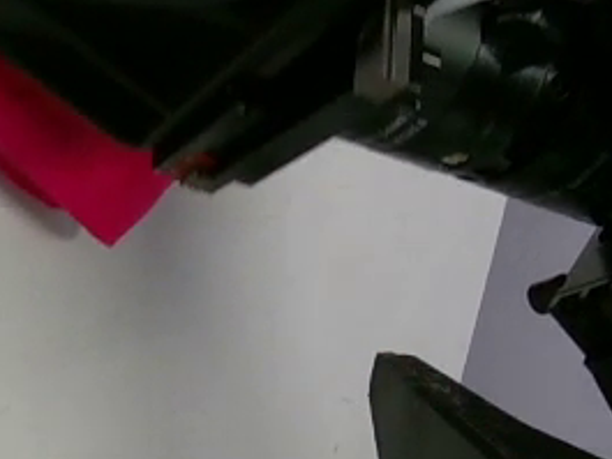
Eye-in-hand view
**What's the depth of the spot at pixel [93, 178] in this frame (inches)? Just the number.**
11.5

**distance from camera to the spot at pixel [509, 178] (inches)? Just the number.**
9.9

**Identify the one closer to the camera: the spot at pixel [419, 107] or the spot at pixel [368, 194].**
spot at pixel [419, 107]

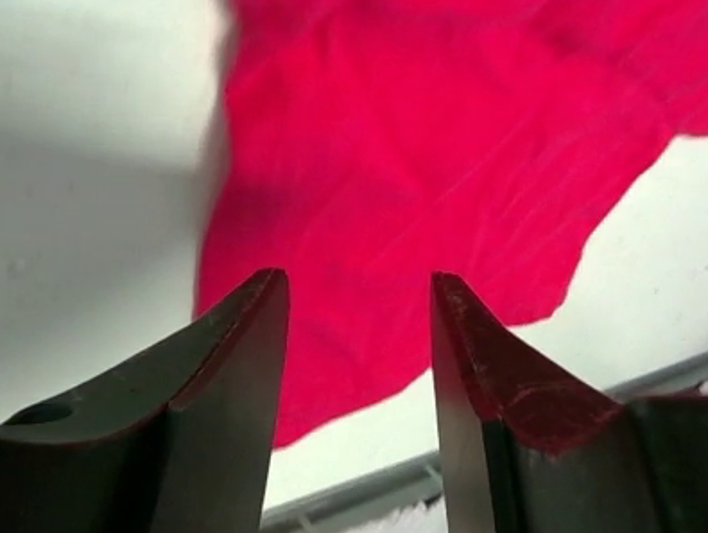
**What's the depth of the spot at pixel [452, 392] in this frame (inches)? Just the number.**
4.0

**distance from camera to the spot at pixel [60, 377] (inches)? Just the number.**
7.1

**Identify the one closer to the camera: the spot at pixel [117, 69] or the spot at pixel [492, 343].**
spot at pixel [492, 343]

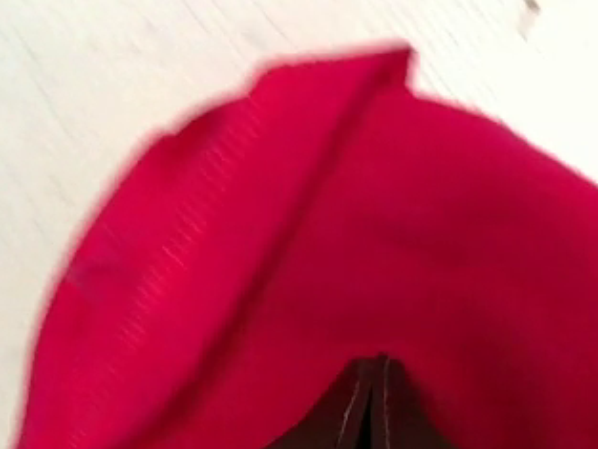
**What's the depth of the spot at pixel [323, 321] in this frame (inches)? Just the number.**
7.1

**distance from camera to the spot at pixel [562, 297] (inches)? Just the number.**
6.6

